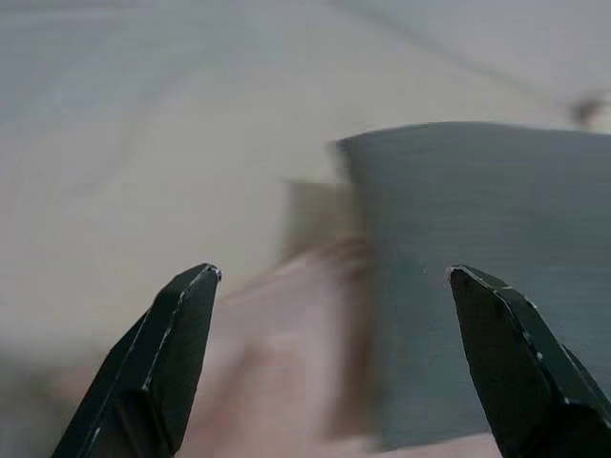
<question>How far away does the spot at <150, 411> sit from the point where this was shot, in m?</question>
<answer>Around 0.070 m.</answer>
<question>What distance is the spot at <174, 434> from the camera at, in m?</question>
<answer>0.078 m from the camera.</answer>
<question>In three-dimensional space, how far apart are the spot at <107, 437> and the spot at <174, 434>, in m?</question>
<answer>They're about 0.019 m apart.</answer>
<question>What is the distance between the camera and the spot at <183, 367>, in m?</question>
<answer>0.083 m, roughly.</answer>
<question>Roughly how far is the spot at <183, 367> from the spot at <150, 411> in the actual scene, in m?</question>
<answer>Straight line: 0.014 m.</answer>
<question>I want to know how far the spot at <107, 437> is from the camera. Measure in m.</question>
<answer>Somewhere near 0.062 m.</answer>
